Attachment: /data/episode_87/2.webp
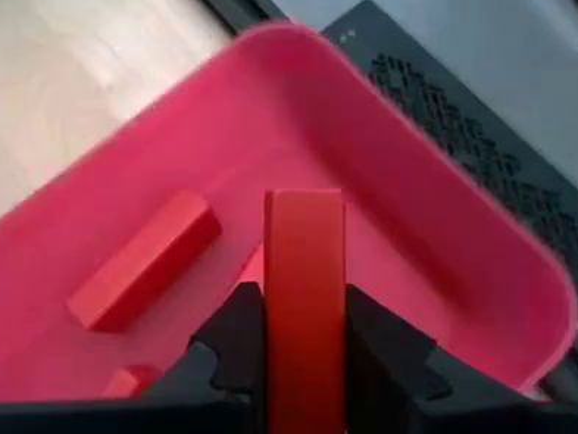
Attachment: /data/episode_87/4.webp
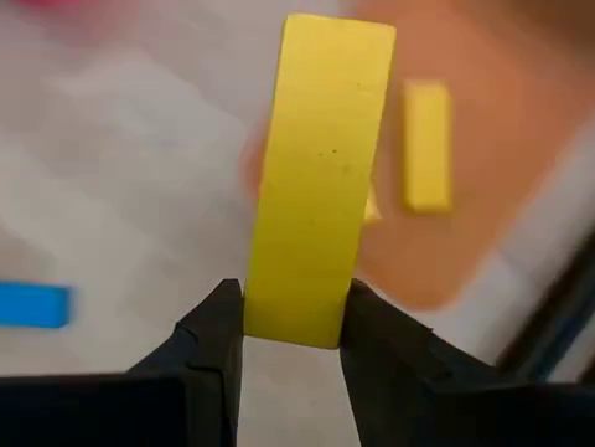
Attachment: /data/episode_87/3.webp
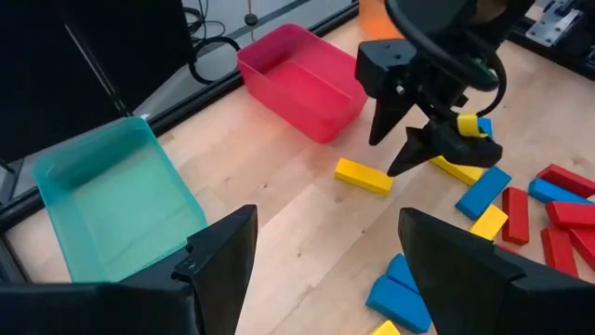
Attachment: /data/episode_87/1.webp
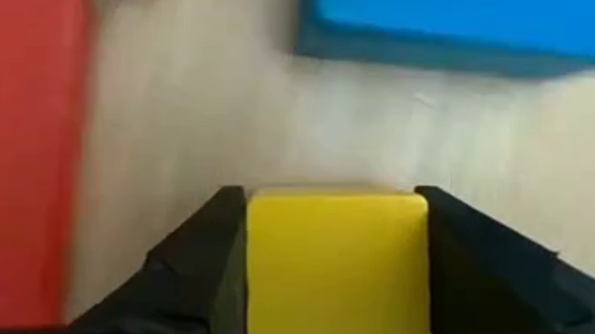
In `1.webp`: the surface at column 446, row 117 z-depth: 12.7 centimetres
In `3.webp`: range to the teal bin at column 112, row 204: 37.2 centimetres
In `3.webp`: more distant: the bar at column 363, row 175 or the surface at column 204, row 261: the bar at column 363, row 175
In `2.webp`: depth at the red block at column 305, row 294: 8.7 centimetres
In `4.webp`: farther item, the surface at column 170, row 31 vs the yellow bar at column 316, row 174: the surface at column 170, row 31
